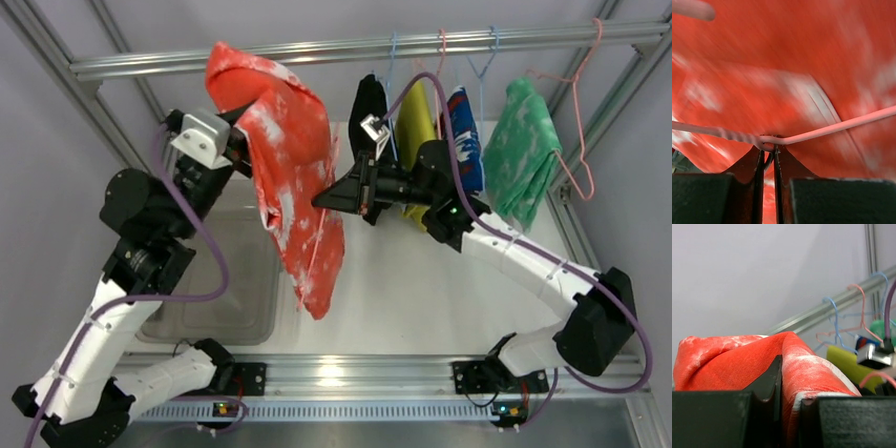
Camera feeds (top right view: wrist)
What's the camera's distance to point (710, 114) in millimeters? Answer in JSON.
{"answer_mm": 137}
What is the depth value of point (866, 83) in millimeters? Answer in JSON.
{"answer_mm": 104}
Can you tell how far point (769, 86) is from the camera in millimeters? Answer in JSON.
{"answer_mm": 115}
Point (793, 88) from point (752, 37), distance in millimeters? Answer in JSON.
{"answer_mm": 38}
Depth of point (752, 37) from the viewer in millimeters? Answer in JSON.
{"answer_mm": 99}
